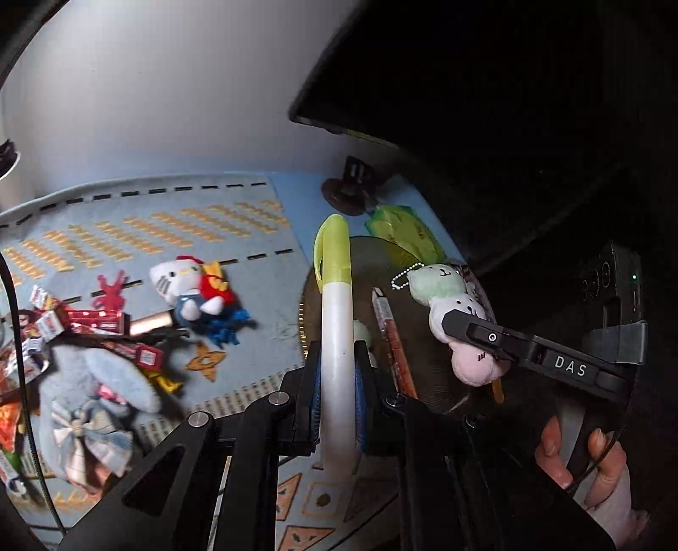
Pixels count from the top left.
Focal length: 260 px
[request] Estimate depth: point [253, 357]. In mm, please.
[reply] 260 mm.
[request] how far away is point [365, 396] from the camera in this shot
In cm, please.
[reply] 8.0 cm.
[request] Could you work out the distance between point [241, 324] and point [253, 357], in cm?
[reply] 3.8 cm.
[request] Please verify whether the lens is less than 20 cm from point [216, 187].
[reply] No.
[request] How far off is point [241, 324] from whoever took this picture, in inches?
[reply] 10.6 in.
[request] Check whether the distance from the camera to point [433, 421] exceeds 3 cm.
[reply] Yes.
